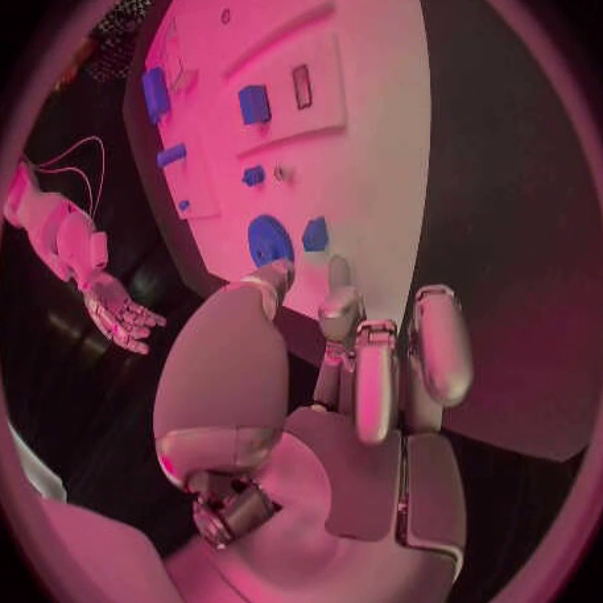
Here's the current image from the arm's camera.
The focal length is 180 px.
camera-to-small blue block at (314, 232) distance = 13 centimetres
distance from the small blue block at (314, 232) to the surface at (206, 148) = 16 centimetres
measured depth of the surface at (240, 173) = 16 centimetres
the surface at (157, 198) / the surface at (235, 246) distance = 34 centimetres
